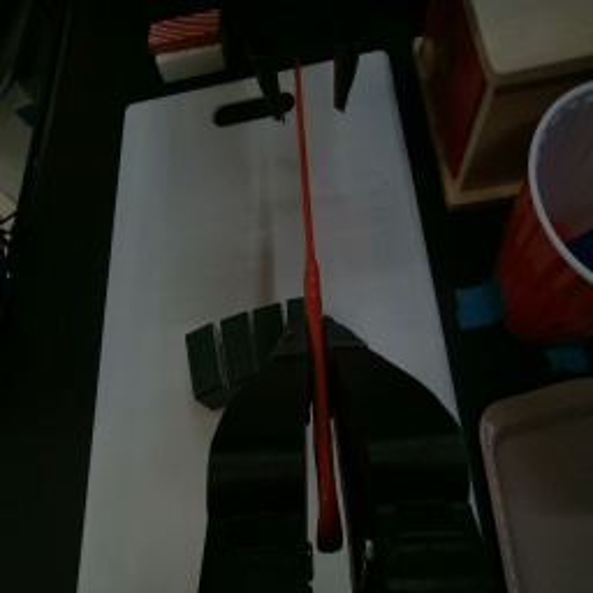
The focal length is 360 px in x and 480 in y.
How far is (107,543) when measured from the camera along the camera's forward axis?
26.1cm

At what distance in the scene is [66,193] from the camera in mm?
374

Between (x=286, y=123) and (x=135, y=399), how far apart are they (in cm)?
23.8

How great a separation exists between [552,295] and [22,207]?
46.9cm

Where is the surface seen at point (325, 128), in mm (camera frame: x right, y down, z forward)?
(26, -124, 356)

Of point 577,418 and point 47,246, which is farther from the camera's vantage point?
point 47,246

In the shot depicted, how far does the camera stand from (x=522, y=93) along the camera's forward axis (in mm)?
229

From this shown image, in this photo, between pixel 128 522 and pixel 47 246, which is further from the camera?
pixel 47 246

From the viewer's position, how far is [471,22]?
23.4 centimetres

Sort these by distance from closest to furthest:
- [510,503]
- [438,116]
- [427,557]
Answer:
[427,557]
[510,503]
[438,116]

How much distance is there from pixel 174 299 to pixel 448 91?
264mm

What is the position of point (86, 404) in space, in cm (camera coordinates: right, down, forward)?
(-17.6, 6.6, 29.7)

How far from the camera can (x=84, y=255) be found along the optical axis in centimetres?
34.6

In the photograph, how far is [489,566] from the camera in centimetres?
6.3

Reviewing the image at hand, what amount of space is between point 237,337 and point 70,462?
159mm

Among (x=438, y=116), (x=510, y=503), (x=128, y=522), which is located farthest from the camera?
(x=438, y=116)

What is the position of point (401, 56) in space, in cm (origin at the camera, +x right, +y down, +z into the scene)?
(10.7, -18.7, 37.4)

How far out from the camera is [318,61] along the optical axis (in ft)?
1.27

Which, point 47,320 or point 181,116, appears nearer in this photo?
point 47,320

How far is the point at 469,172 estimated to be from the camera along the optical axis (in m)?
0.29

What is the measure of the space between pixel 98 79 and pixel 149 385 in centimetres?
30.1

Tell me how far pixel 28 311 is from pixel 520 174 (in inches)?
17.33

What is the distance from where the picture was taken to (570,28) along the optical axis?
0.22 metres
